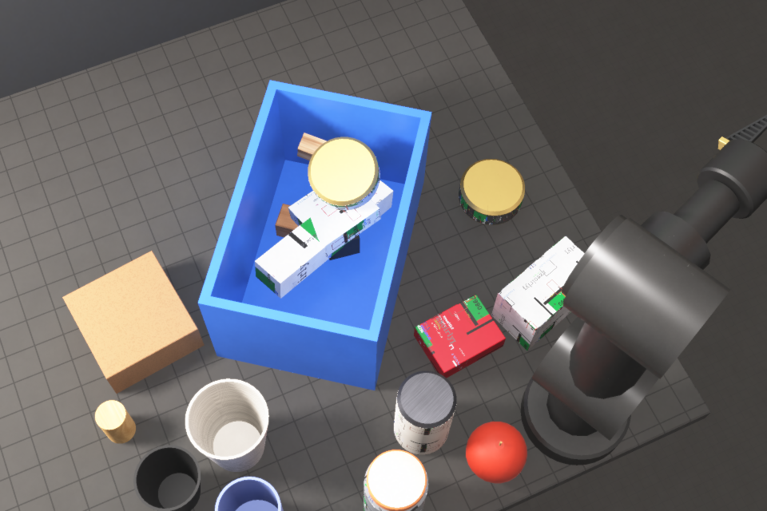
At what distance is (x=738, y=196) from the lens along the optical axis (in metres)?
1.048

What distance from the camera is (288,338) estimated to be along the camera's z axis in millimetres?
1175

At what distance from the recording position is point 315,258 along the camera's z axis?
1.261 meters

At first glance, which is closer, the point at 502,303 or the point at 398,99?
the point at 502,303

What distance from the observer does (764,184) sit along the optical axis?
3.427ft

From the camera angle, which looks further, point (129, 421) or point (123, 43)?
point (123, 43)

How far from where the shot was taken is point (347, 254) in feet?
4.410

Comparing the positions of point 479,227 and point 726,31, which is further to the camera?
point 726,31

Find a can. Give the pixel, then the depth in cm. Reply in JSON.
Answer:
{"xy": [424, 412], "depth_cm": 114.0}

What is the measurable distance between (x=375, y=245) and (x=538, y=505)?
743 mm

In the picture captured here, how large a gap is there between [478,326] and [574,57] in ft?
3.824

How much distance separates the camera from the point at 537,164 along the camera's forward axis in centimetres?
141.8

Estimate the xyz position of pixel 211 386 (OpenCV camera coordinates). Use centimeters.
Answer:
(-19.1, 14.5, 115.8)

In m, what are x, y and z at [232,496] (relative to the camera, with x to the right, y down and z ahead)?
(-0.167, 0.266, 1.152)

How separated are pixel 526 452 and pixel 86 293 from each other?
1.829 ft

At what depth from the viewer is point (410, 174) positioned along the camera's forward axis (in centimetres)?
121.2

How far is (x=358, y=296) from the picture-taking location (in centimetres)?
132.6

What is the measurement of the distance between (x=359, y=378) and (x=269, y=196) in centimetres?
27.6
